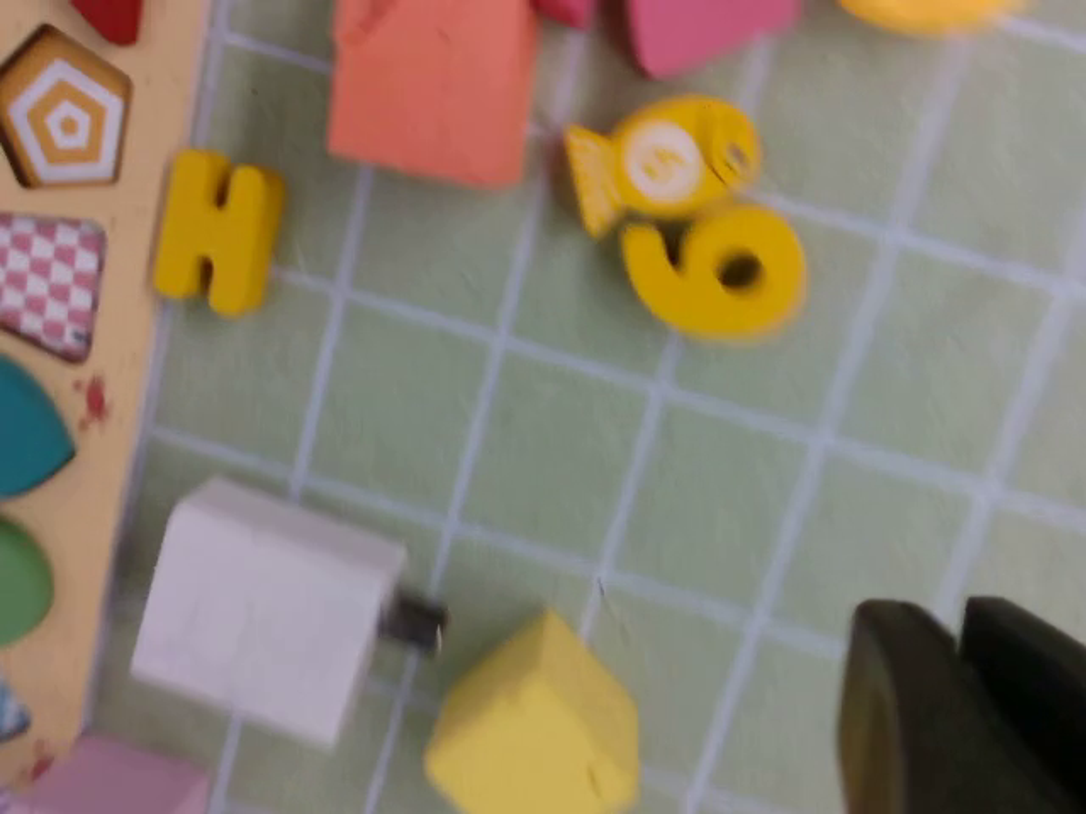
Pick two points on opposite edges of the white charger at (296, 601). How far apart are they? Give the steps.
Physical span ~ 5.1 cm
Endpoints: (252, 719), (328, 518)
Span in pixels = sqrt((328 - 252)**2 + (719 - 518)**2) = 215 px
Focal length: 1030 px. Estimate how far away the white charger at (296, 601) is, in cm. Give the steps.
Distance = focal length * physical span / span in pixels = 1030 * 5.1 / 215 = 24.4 cm
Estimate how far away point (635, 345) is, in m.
0.238
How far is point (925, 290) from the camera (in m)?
0.230
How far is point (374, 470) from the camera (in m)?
0.251
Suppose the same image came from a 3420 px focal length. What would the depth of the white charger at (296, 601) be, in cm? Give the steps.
Distance = focal length * physical span / span in pixels = 3420 * 5.1 / 215 = 81.1 cm
